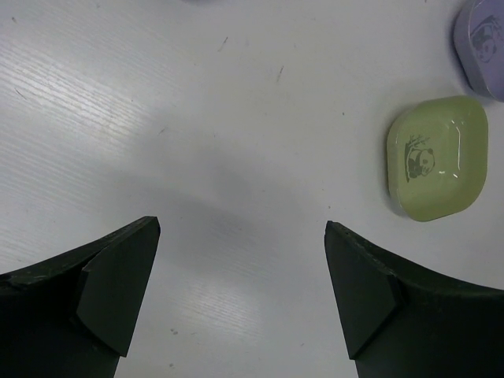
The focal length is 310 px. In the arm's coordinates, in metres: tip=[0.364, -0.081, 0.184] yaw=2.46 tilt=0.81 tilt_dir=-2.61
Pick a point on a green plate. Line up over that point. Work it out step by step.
Green plate: at (438, 139)
Going straight down, the gripper lands at: (187, 185)
Offset right in the image ≈ 0.323 m
Offset up in the image ≈ 0.051 m
Image right, in the arm's axes = (cos(yaw), sin(yaw)) = (cos(2.46), sin(2.46)) = (-0.777, 0.630)
Image up, in the arm's axes = (-sin(yaw), cos(yaw)) = (-0.630, -0.777)
Move = offset right × image right + offset up × image up = 0.323 × (-0.777, 0.630) + 0.051 × (-0.630, -0.777) = (-0.283, 0.164) m
New position = tip + move = (0.364, -0.081) + (-0.283, 0.164) = (0.081, 0.083) m
Distance to move = √((-0.283)² + 0.164²) = 0.327 m
Lined up to begin with (within 0.02 m)? 0.327 ≥ 0.02, so no
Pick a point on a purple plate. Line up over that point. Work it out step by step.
Purple plate: at (478, 35)
Going straight down, the gripper lands at: (187, 185)
Offset right in the image ≈ 0.375 m
Offset up in the image ≈ 0.187 m
Image right, in the arm's axes = (cos(yaw), sin(yaw)) = (cos(2.46), sin(2.46)) = (-0.777, 0.630)
Image up, in the arm's axes = (-sin(yaw), cos(yaw)) = (-0.630, -0.777)
Move = offset right × image right + offset up × image up = 0.375 × (-0.777, 0.630) + 0.187 × (-0.630, -0.777) = (-0.409, 0.091) m
New position = tip + move = (0.364, -0.081) + (-0.409, 0.091) = (-0.045, 0.010) m
Distance to move = √((-0.409)² + 0.091²) = 0.419 m
Lined up to begin with (within 0.02 m)? 0.419 ≥ 0.02, so no
